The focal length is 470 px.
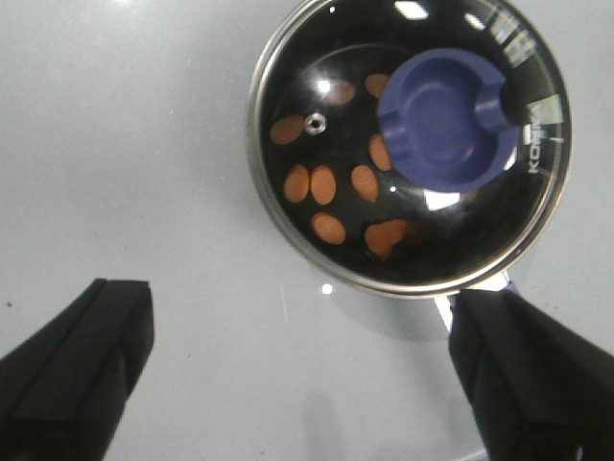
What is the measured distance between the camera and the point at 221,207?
320 mm

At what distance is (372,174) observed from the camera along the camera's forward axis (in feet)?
1.050

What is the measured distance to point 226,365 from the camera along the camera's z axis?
0.325 meters

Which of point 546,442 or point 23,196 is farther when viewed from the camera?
point 23,196

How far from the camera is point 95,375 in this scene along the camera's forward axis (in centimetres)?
7.9

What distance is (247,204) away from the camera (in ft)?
1.055

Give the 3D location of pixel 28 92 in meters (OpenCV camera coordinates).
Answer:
(-0.178, -0.076, 0.305)

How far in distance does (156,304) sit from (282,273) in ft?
0.283

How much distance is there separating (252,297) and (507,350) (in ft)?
0.815

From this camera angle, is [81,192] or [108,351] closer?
[108,351]

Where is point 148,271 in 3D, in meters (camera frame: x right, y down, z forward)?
(-0.106, 0.040, 0.317)

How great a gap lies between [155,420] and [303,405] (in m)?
0.100

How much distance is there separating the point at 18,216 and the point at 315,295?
0.200 m

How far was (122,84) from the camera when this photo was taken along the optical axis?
31.1 cm

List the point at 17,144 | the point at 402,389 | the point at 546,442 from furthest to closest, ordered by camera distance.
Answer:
1. the point at 402,389
2. the point at 17,144
3. the point at 546,442

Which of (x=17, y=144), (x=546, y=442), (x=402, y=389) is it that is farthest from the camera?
(x=402, y=389)

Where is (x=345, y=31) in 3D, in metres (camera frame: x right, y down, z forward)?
(0.023, -0.110, 0.290)

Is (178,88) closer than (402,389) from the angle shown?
Yes

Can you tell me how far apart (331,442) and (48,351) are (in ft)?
0.956

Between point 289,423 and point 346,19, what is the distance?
26.5 centimetres

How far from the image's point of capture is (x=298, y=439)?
1.088ft

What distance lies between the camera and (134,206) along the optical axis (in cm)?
31.4

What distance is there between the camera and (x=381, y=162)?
31.9cm
